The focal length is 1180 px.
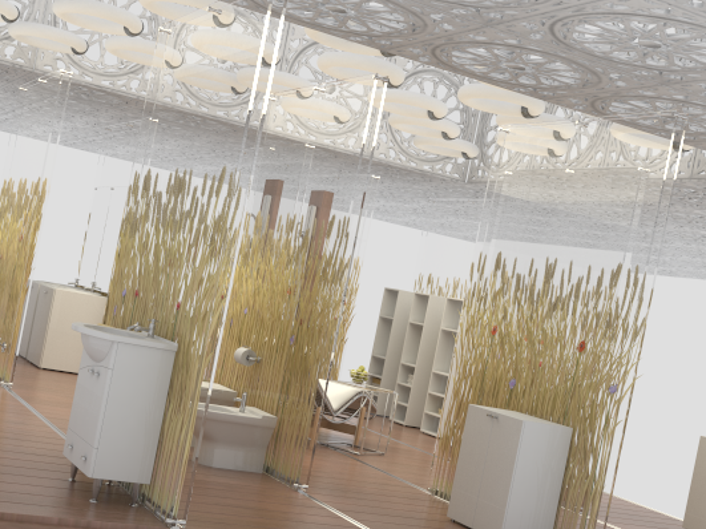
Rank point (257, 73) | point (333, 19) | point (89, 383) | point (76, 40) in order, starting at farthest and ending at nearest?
point (76, 40) > point (333, 19) > point (89, 383) > point (257, 73)

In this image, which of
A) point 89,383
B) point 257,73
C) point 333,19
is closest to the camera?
point 257,73

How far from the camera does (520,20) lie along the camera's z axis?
20.2 ft

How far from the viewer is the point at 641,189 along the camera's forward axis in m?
6.79

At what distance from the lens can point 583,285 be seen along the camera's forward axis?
7.09 meters

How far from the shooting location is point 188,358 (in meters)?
5.60

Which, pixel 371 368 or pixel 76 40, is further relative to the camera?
pixel 371 368

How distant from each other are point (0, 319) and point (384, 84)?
173 inches

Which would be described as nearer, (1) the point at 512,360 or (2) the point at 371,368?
(1) the point at 512,360

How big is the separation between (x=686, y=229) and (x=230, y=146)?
917cm

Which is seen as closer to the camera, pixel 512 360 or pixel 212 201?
pixel 212 201

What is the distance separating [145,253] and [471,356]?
2546 mm

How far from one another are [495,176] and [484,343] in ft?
3.86

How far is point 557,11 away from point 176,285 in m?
2.33

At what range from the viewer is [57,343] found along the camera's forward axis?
1142 cm

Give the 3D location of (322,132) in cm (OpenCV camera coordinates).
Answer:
(-20, -87, 781)

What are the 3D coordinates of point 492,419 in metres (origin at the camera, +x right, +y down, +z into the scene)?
(0.83, 0.92, 7.01)

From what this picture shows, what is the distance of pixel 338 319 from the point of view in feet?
23.8

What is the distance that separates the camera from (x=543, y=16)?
6.00m

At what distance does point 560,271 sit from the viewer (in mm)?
7315

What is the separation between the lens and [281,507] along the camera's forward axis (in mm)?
6539

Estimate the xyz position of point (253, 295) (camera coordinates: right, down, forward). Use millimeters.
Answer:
(-707, 222, 8342)

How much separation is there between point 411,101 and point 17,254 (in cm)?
358
